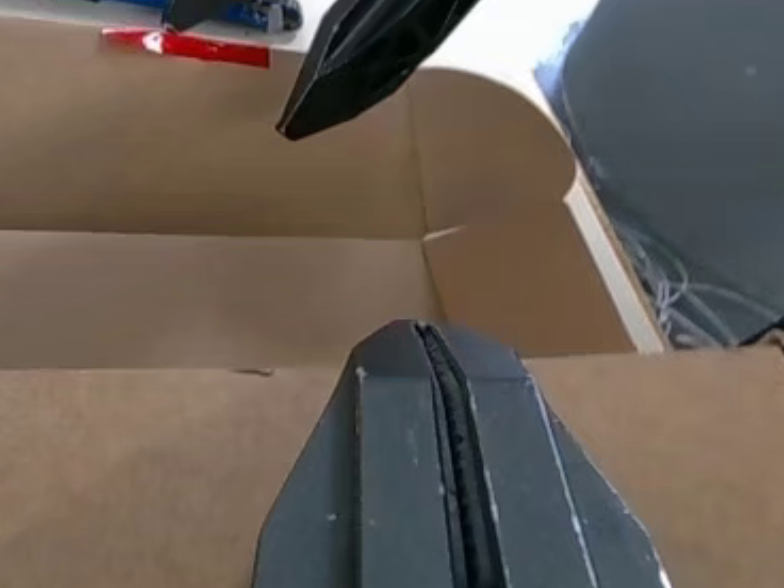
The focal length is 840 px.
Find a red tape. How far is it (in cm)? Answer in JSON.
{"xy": [188, 45], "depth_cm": 23.6}
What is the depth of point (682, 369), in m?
0.119
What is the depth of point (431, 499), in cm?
6.3
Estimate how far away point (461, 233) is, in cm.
28.4
